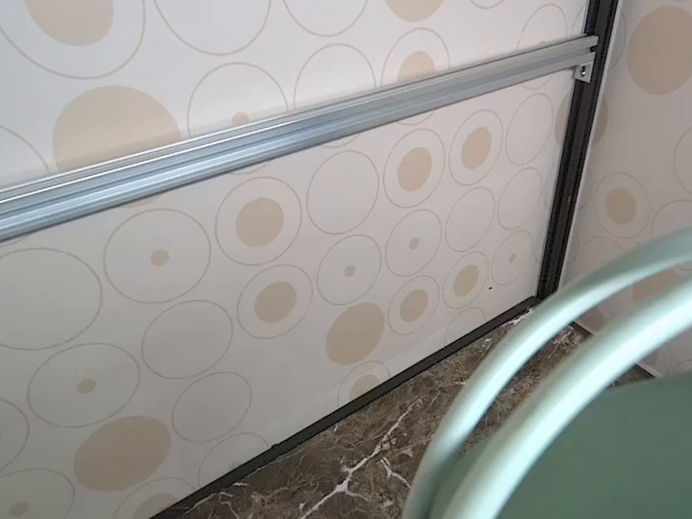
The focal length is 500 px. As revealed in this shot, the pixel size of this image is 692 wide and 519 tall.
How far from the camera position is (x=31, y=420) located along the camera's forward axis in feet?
1.817

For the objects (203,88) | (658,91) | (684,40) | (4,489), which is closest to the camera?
(203,88)

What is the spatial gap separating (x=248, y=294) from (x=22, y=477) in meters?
0.300

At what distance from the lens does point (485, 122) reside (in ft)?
2.306

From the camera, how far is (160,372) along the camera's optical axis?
0.610 m

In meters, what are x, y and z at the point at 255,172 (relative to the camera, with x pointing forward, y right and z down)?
(0.564, -0.094, -0.085)

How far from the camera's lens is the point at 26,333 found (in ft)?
1.689

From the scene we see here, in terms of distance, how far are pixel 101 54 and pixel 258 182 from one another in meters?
0.177

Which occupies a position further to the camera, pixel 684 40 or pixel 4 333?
pixel 684 40

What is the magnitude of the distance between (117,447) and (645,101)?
0.833 meters

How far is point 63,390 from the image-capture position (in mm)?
559

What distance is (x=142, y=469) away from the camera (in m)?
0.654

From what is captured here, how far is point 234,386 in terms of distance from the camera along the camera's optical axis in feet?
2.223

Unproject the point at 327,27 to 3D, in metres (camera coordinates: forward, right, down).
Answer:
(0.533, -0.014, -0.219)

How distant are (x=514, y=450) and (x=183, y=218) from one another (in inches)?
20.48

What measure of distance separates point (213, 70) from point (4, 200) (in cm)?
19.9

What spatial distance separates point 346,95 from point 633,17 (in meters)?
0.442

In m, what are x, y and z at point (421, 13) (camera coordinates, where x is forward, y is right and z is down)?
(0.577, 0.089, -0.258)

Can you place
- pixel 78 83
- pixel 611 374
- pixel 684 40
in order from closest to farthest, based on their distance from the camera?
pixel 611 374, pixel 78 83, pixel 684 40

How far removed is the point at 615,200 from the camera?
0.781m

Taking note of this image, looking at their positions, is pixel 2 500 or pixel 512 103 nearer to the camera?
pixel 2 500

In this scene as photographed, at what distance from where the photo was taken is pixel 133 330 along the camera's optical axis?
571 mm

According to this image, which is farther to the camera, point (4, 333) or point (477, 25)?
point (477, 25)
